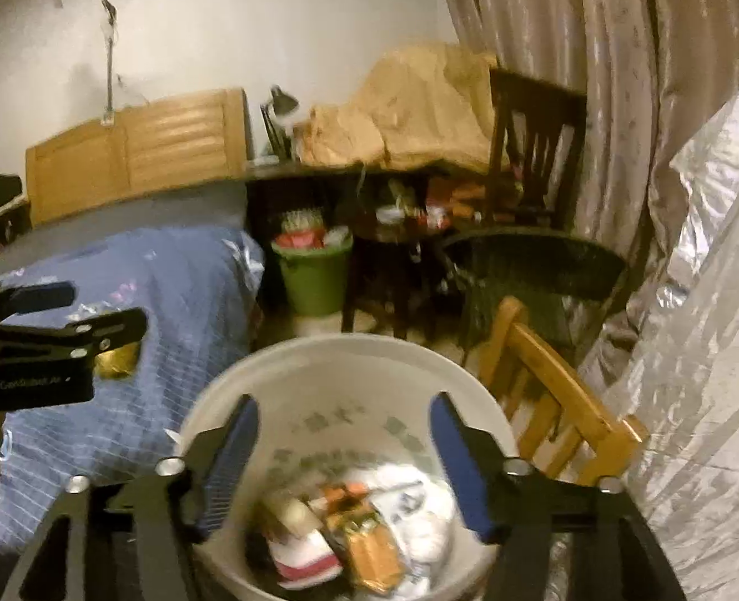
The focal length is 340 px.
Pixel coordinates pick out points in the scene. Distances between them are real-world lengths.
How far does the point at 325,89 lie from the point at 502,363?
1883 mm

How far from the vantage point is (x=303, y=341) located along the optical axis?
1.034ft

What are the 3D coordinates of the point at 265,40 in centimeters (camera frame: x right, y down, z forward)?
(-56.1, -150.0, 147.3)

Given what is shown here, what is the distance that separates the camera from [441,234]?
41.47 inches

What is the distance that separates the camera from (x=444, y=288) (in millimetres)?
1412

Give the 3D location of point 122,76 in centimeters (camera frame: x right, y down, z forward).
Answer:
(-139.3, -133.6, 126.7)

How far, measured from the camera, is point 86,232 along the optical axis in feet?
3.26

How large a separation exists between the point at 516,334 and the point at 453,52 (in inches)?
59.77

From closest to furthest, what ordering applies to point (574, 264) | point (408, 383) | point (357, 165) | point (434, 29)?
point (408, 383), point (574, 264), point (357, 165), point (434, 29)

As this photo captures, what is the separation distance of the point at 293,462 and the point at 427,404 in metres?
0.18

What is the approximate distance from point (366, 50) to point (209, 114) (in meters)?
0.99

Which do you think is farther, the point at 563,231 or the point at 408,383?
the point at 563,231

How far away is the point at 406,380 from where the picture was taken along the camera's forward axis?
328mm

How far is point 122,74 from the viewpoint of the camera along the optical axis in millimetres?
1260

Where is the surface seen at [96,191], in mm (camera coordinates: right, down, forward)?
(-1568, -657, 1436)

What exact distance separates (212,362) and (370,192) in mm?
1146

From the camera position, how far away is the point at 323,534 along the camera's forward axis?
295 millimetres

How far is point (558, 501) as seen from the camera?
0.217 ft

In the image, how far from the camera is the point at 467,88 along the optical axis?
1220mm

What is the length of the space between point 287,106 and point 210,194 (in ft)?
1.81

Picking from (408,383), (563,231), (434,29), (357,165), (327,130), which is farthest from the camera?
(434,29)

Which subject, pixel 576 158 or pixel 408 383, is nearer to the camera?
pixel 408 383
